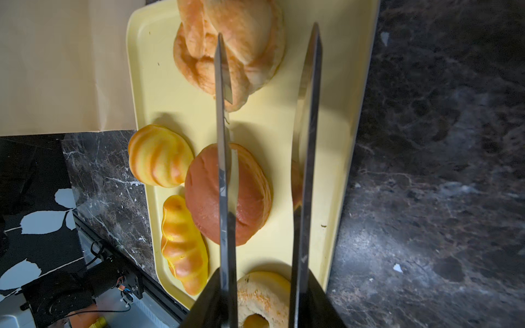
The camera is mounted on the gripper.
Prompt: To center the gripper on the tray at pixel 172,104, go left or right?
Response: Left, no doubt.

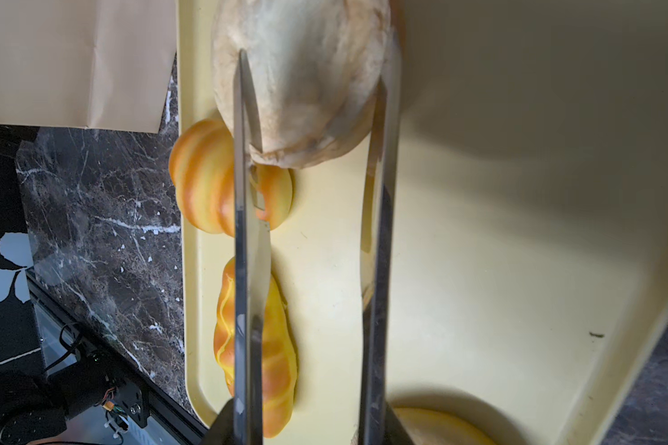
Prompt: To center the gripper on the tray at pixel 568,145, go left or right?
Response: Right, no doubt.

